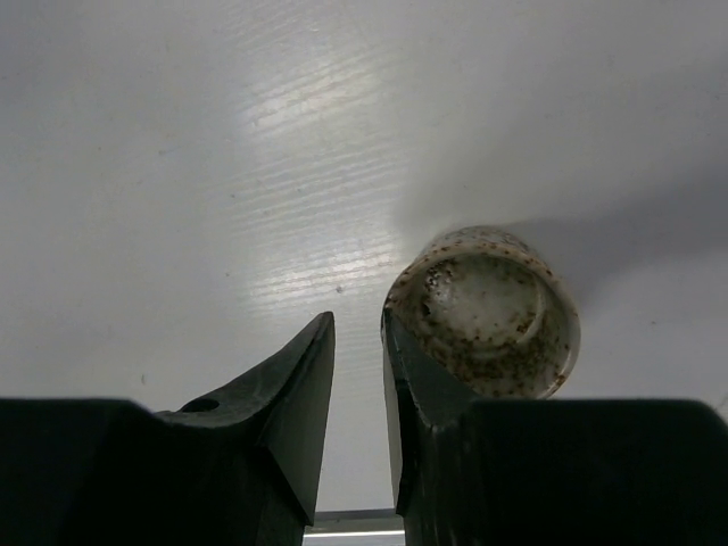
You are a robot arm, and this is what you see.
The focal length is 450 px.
[request] what depth is the spot at (150, 58) at
Give it in centimetres. Format: JSON
[reply] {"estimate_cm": 20.0}
[request] Judging by depth only, is the spot at (353, 206) nearer to the viewer than the spot at (603, 501)? Format: JSON
[reply] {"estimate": false}
[request] What's the depth of the spot at (313, 307) in this frame? Give it in centimetres. Format: JSON
[reply] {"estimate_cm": 22.3}
[request] When you look at this picture and think about how far things are from the camera, which would you say is nearer, the spot at (305, 61) or the spot at (170, 352)? Format: JSON
[reply] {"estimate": "spot at (305, 61)"}
[request] i need the depth for the spot at (443, 333)
Give it in centimetres. Format: JSON
[reply] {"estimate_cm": 19.8}
[request] how far apart the spot at (313, 307) and the spot at (443, 333)
Give it in centimetres. Format: JSON
[reply] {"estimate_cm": 6.7}
[request] Distance between the spot at (353, 206) and the spot at (603, 501) please
Give it in centimetres. Format: JSON
[reply] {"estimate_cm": 17.9}
